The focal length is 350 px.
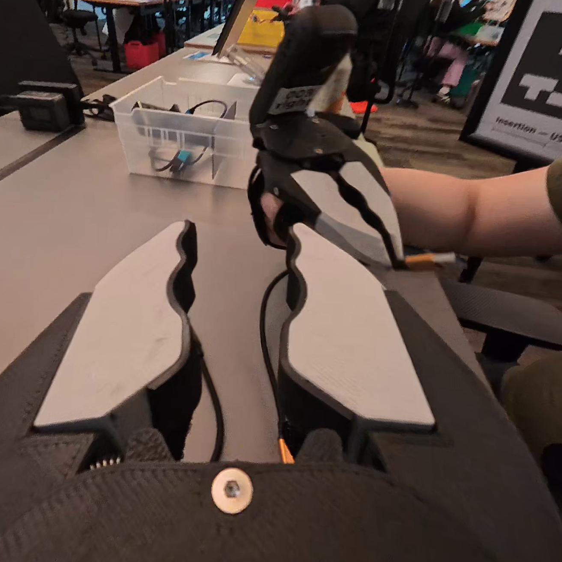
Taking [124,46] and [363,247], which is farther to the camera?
[124,46]

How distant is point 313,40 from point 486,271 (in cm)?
176.4

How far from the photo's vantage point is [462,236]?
445mm

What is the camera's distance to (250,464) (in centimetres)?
5.5

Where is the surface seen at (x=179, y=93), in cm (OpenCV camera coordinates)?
(-18.8, -34.9, 59.2)

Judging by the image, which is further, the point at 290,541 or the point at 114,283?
the point at 114,283

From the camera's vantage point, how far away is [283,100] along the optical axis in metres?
0.26

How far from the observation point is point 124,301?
0.281ft

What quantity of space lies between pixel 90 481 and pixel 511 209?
472 millimetres

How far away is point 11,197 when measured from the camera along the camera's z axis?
0.41m

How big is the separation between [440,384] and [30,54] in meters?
1.23

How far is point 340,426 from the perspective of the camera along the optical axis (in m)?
0.07

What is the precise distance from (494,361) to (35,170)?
70.2cm

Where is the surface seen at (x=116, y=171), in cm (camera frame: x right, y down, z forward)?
(-25.7, -17.2, 50.0)

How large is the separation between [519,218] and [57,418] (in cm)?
46.9

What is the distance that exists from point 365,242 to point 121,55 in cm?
527.4

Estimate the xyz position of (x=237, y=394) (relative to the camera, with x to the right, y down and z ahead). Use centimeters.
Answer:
(-3.4, 8.3, 26.6)

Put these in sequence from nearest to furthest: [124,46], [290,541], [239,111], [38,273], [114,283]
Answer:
[290,541], [114,283], [38,273], [239,111], [124,46]

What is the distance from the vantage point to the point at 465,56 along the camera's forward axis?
381.3 centimetres

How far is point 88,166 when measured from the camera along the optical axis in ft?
1.63

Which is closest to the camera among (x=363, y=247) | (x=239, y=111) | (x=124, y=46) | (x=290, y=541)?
(x=290, y=541)

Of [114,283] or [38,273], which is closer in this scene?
[114,283]

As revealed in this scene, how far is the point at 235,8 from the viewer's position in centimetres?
88.4
